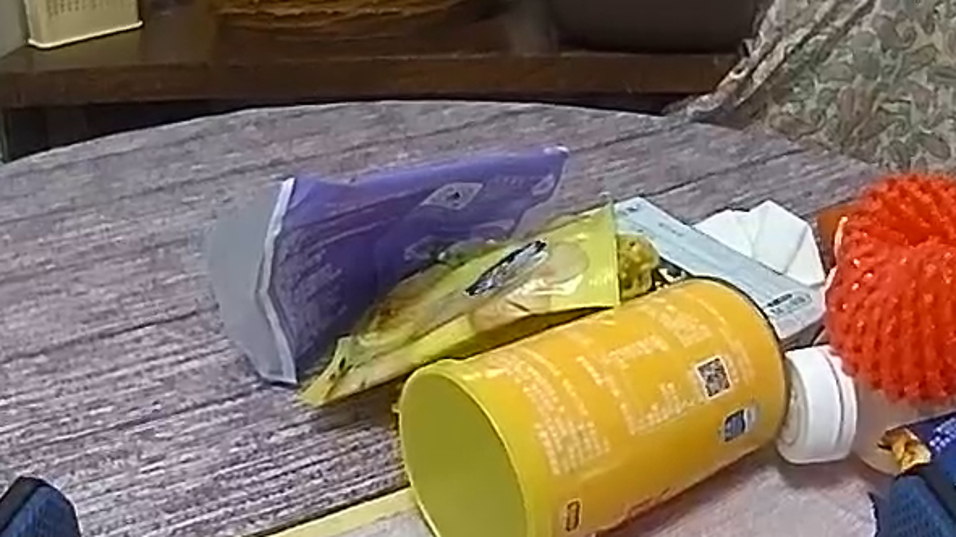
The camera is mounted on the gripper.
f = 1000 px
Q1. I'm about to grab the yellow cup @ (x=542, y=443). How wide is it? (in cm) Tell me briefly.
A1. Probably around 6.0cm.

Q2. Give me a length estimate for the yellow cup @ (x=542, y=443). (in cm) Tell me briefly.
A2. close to 12.3cm

